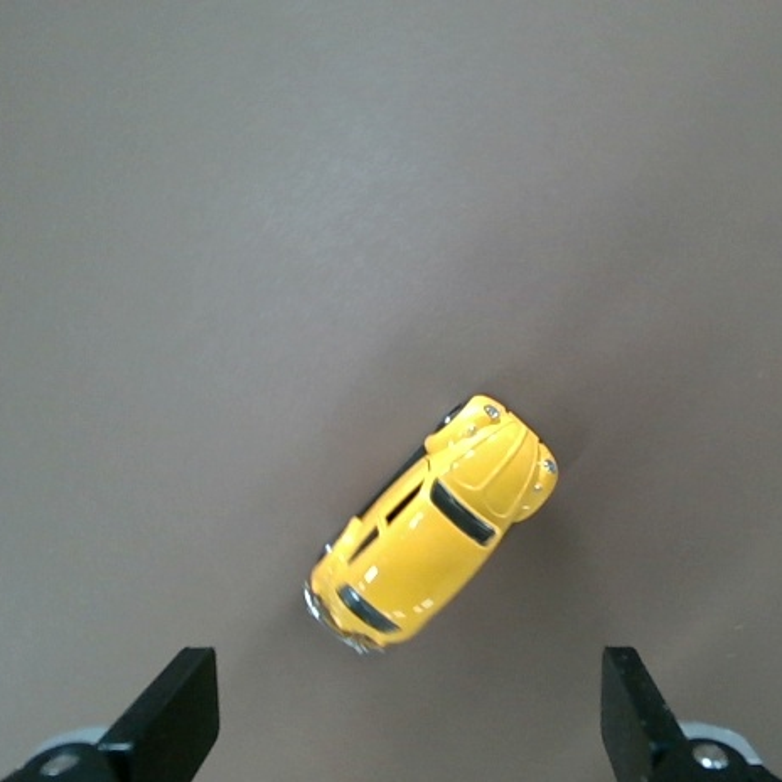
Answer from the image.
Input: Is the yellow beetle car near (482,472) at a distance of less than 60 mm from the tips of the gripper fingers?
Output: No
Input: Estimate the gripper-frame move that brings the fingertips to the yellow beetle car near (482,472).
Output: 21 mm to the right / 34 mm up / 73 mm forward
